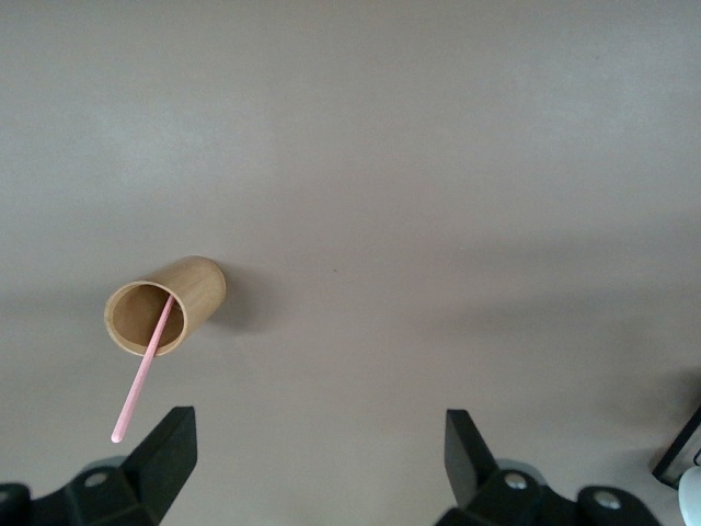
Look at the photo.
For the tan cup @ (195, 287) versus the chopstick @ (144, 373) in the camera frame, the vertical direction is up.
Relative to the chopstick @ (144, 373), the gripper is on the right.
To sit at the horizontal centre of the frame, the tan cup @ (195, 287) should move right.
